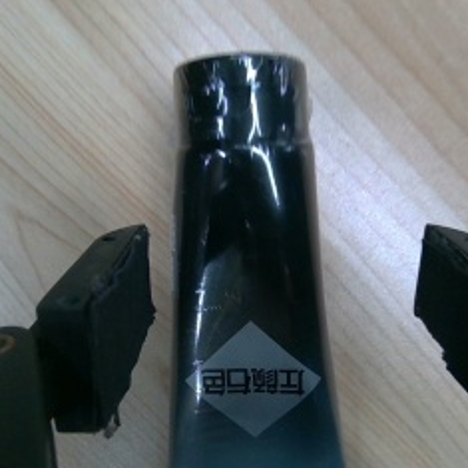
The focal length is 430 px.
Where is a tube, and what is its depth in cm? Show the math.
Position in the image: (253, 419)
Opposite edges: (176, 260), (319, 260)
Apparent span = 319 - 176 = 143 px
Physical span ≈ 3.9 cm
Distance = focal length · physical span / apparent span = 430 · 3.9 / 143 = 11.7 cm
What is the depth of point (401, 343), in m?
0.149
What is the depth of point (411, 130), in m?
0.148
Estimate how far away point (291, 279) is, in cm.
11.6
